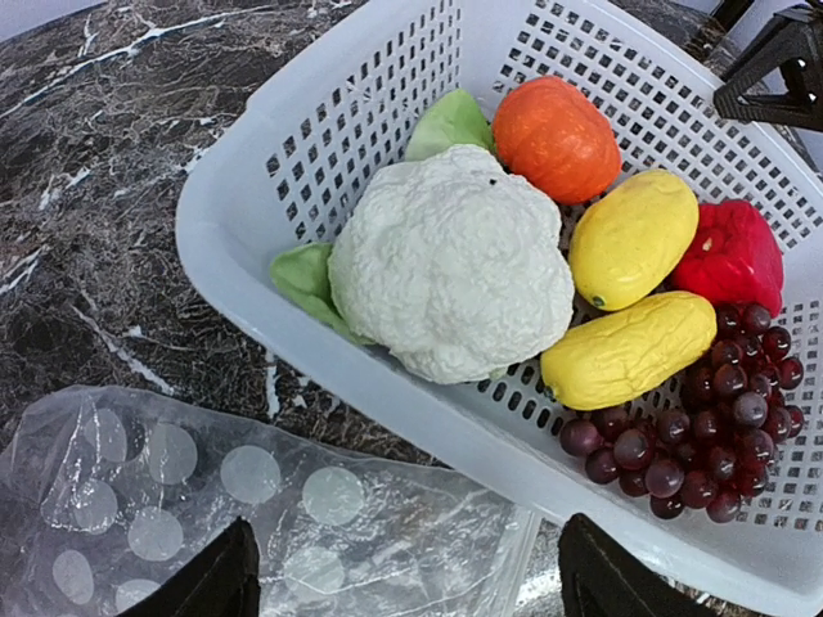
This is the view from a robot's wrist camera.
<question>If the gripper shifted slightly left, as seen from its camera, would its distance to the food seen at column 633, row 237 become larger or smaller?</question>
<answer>larger</answer>
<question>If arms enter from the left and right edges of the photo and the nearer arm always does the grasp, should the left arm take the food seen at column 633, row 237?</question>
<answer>no</answer>
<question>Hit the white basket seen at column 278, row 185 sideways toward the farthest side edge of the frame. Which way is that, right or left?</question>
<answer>right</answer>
